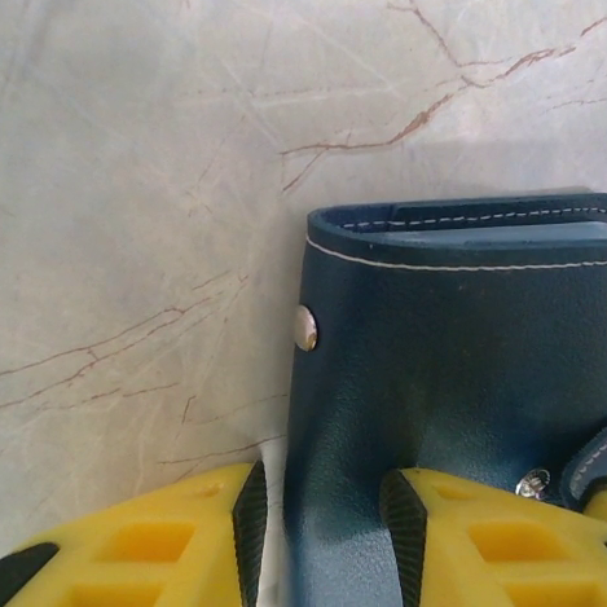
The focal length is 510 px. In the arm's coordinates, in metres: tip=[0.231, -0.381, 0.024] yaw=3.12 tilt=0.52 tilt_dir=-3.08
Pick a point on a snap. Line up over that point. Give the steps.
Snap: at (304, 325)
Where the gripper would land: (330, 490)
Offset right in the picture ≈ -0.004 m
Offset up in the picture ≈ 0.035 m
Picture right, in the arm's axes = (cos(yaw), sin(yaw)) = (cos(3.12), sin(3.12)) = (-1.000, 0.022)
Picture up, in the arm's axes = (-sin(yaw), cos(yaw)) = (-0.022, -1.000)
Move = offset right × picture right + offset up × picture up = -0.004 × (-1.000, 0.022) + 0.035 × (-0.022, -1.000) = (0.003, -0.035) m
Target = tip + move = (0.231, -0.381) + (0.003, -0.035) = (0.234, -0.416) m
Length of the move = √(0.003² + (-0.035)²) = 0.035 m
Lined up to begin with (within 0.02 m)? 0.035 ≥ 0.02, so no
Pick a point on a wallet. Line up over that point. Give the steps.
Wallet: at (476, 361)
Where the gripper would land: (330, 490)
Offset right in the picture ≈ 0.021 m
Offset up in the picture ≈ 0.027 m
Picture right, in the arm's axes = (cos(yaw), sin(yaw)) = (cos(3.12), sin(3.12)) = (-1.000, 0.022)
Picture up, in the arm's axes = (-sin(yaw), cos(yaw)) = (-0.022, -1.000)
Move = offset right × picture right + offset up × picture up = 0.021 × (-1.000, 0.022) + 0.027 × (-0.022, -1.000) = (-0.022, -0.027) m
Target = tip + move = (0.231, -0.381) + (-0.022, -0.027) = (0.209, -0.408) m
Length of the move = √((-0.022)² + (-0.027)²) = 0.035 m
Lined up to begin with (within 0.02 m)? 0.035 ≥ 0.02, so no
